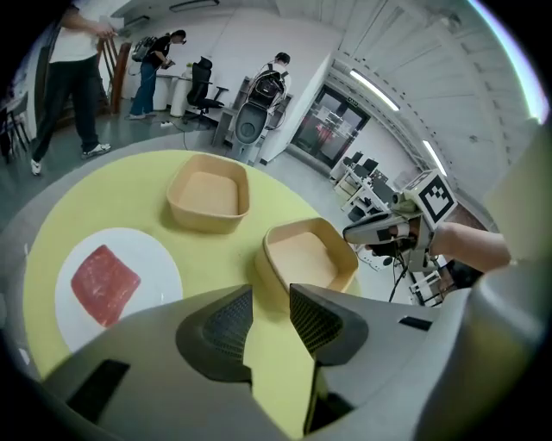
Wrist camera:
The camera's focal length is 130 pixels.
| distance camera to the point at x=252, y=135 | 132 cm. |
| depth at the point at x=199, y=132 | 155 cm. |
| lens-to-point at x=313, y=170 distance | 390 cm. |
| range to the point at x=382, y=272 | 177 cm. |
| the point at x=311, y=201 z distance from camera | 227 cm. |
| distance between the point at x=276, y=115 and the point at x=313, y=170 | 250 cm. |
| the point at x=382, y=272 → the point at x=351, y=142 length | 406 cm. |
